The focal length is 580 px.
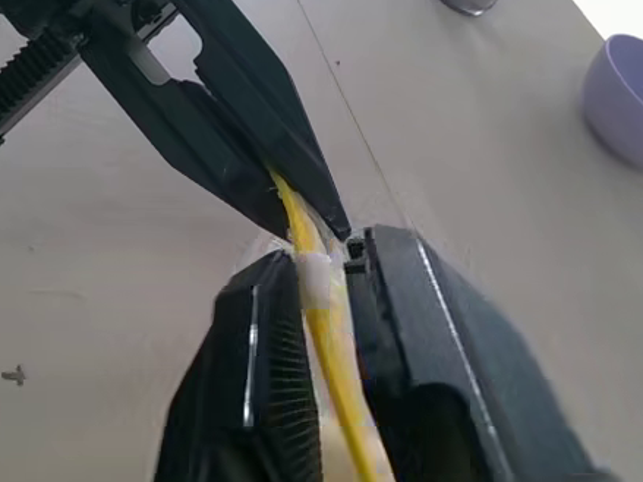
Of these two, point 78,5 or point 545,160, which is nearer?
point 78,5

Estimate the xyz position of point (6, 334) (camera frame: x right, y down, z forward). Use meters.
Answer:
(-0.116, 0.035, 0.206)

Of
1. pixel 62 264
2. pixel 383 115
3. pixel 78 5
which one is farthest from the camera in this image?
pixel 383 115

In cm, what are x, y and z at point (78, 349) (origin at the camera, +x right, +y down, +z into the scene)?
(-9.5, 4.3, 22.1)

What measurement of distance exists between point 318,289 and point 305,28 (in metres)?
0.344

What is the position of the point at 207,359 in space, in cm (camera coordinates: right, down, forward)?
(-1.4, 1.5, 7.2)

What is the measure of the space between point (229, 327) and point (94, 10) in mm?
83

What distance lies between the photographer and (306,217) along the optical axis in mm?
122

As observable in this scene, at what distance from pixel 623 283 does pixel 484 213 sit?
12.8 centimetres

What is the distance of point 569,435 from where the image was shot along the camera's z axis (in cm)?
6.3

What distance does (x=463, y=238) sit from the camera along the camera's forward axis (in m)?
0.371

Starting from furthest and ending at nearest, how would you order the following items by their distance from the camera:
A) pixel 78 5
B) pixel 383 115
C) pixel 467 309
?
pixel 383 115 > pixel 78 5 > pixel 467 309

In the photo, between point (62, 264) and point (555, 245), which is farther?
point (555, 245)

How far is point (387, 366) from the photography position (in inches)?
2.57

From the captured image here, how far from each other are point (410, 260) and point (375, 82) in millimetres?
354

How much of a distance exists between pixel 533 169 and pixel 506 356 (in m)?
0.425

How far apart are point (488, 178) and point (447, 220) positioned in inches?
2.86

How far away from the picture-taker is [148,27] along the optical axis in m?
0.130

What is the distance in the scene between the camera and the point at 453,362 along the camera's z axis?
0.207ft

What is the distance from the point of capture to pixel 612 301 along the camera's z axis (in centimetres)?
41.8

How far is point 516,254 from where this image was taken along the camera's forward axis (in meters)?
0.390

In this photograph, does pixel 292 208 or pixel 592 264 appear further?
pixel 592 264

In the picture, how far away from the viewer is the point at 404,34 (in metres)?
0.467
